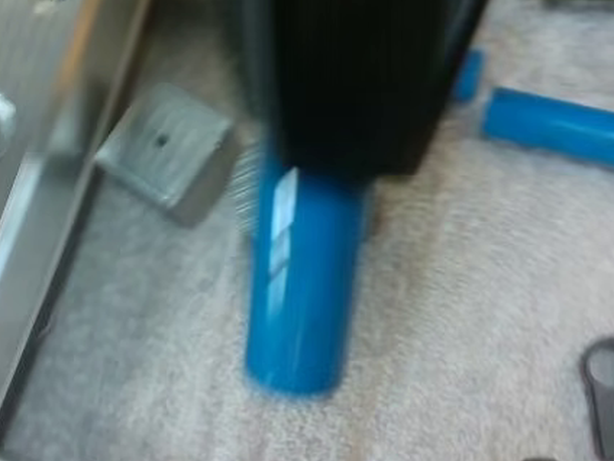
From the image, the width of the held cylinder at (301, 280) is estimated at 1.6 centimetres.
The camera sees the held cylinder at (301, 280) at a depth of 13.5 centimetres.
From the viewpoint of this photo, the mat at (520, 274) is 31.4 centimetres away.
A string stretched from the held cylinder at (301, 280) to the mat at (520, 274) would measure 19.8 centimetres.
